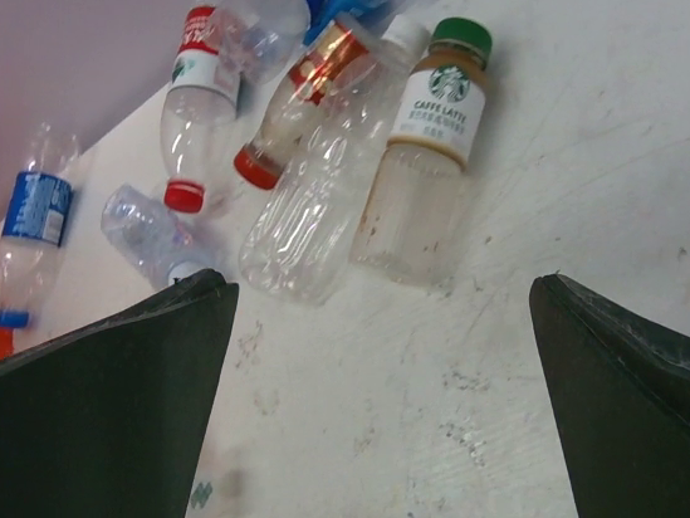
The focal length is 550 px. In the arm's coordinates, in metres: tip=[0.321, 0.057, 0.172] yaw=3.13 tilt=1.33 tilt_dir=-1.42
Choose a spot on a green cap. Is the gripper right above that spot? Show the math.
Green cap: pixel (456, 28)
Going straight down, the gripper lands at: (569, 363)
Offset right in the picture ≈ -0.033 m
Offset up in the picture ≈ 0.206 m
Picture right, in the arm's axes = (cos(yaw), sin(yaw)) = (cos(3.13), sin(3.13)) = (-1.000, 0.012)
Picture up, in the arm's axes = (-sin(yaw), cos(yaw)) = (-0.012, -1.000)
Move = offset right × picture right + offset up × picture up = -0.033 × (-1.000, 0.012) + 0.206 × (-0.012, -1.000) = (0.031, -0.206) m
New position = tip + move = (0.321, 0.057) + (0.031, -0.206) = (0.352, -0.149) m
Length of the move = √(0.031² + (-0.206)²) = 0.208 m
Lined up (within 0.02 m)? 0.208 ≥ 0.02, so no
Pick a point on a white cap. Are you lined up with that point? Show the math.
White cap: pixel (409, 34)
Going straight down, the gripper lands at: (569, 363)
Offset right in the picture ≈ -0.069 m
Offset up in the picture ≈ 0.218 m
Picture right, in the arm's axes = (cos(yaw), sin(yaw)) = (cos(3.13), sin(3.13)) = (-1.000, 0.012)
Picture up, in the arm's axes = (-sin(yaw), cos(yaw)) = (-0.012, -1.000)
Move = offset right × picture right + offset up × picture up = -0.069 × (-1.000, 0.012) + 0.218 × (-0.012, -1.000) = (0.066, -0.219) m
New position = tip + move = (0.321, 0.057) + (0.066, -0.219) = (0.387, -0.162) m
Length of the move = √(0.066² + (-0.219)²) = 0.229 m
Lined up (within 0.02 m)? 0.229 ≥ 0.02, so no
